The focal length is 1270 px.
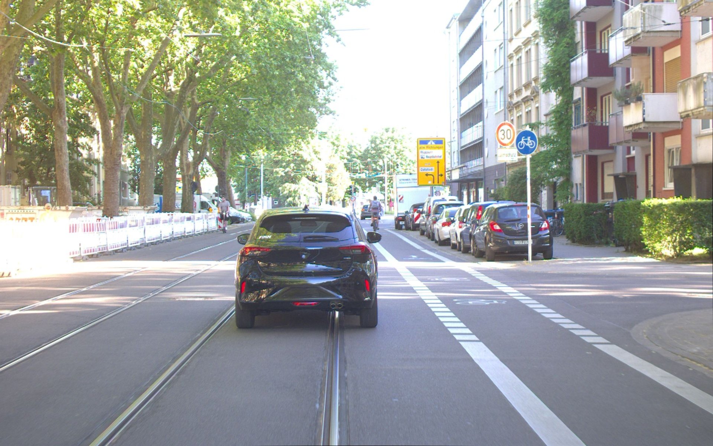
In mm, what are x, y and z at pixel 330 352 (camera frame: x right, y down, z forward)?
(-235, 1337, 12807)

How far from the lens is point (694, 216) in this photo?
2828 centimetres

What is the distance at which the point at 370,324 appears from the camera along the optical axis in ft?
48.4

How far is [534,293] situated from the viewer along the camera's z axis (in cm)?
2054

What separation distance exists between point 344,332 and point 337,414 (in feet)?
18.2

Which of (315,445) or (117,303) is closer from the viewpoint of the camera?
(315,445)

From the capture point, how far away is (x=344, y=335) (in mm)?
14885

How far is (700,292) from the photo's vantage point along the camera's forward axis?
20718 mm

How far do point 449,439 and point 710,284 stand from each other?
50.4 feet

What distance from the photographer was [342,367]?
1192cm

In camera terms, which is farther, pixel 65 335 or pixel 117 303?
pixel 117 303

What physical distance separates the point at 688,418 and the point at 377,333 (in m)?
5.78

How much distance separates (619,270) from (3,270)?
12.8 m

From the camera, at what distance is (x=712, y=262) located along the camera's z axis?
27.6 m

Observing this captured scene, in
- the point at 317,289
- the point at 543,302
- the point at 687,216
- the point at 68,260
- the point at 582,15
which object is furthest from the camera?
the point at 582,15

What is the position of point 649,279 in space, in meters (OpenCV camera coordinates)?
(5.55, 1.13, 23.92)

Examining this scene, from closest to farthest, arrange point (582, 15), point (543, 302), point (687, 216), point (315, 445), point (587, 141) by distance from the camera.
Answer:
1. point (315, 445)
2. point (543, 302)
3. point (687, 216)
4. point (587, 141)
5. point (582, 15)

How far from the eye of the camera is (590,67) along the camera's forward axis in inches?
2031

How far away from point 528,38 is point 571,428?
223 ft

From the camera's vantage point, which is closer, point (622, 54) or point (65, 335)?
point (65, 335)

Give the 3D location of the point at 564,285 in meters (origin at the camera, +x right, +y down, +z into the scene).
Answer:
(3.67, 1.16, 22.17)

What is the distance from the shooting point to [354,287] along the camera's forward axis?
14.3m

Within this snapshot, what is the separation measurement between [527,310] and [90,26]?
3135cm
